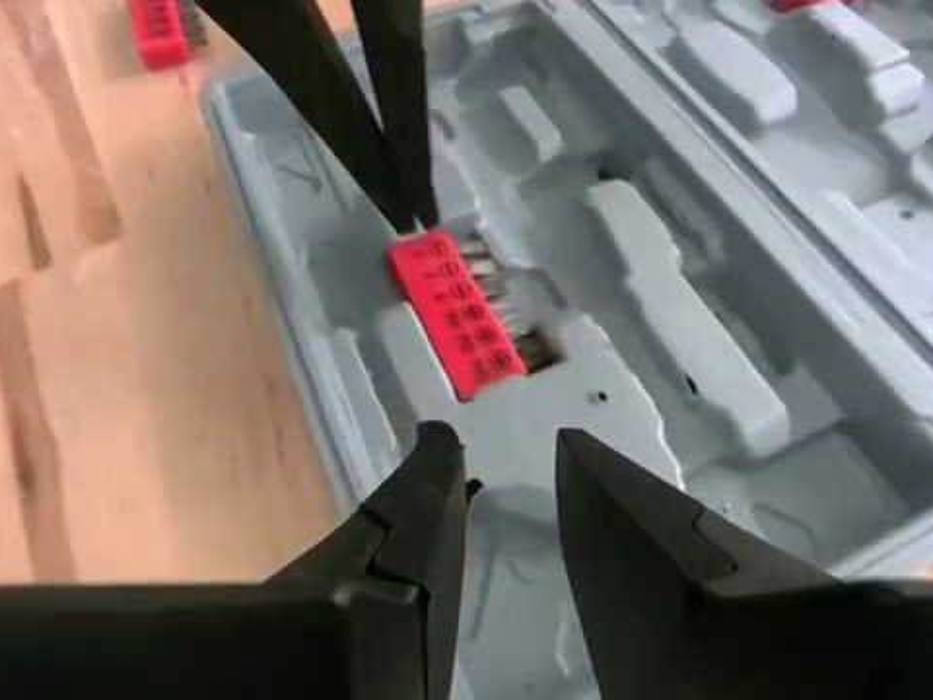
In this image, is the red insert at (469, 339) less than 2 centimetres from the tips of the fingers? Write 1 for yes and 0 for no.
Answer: 0
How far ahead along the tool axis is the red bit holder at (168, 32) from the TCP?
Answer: 7.0 inches.
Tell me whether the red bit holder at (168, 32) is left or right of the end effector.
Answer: Left.
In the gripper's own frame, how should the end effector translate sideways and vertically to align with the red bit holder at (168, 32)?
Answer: Left 4.9 inches, up 3.4 inches.
